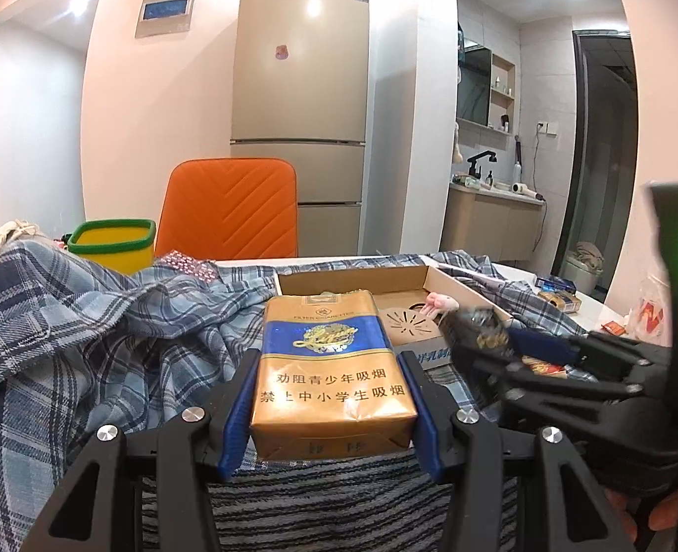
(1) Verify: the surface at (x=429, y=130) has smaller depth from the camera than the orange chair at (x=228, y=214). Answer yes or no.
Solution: no
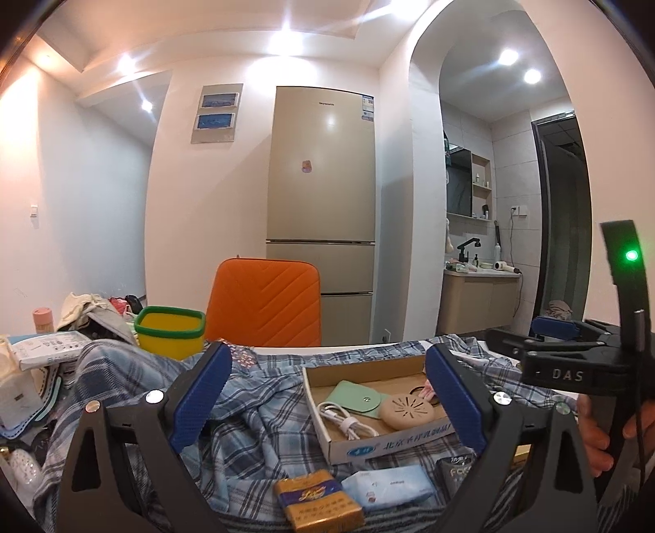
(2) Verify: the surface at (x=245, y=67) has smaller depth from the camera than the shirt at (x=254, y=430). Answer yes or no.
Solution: no
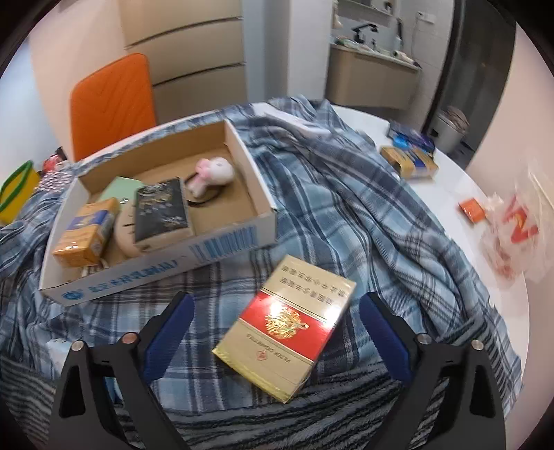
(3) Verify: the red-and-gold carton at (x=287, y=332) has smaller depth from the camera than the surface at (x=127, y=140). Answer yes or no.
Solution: yes
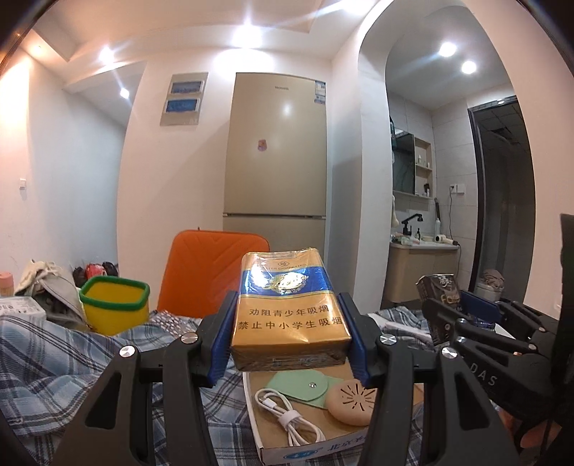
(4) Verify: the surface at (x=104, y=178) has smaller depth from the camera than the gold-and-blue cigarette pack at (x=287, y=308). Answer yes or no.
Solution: no
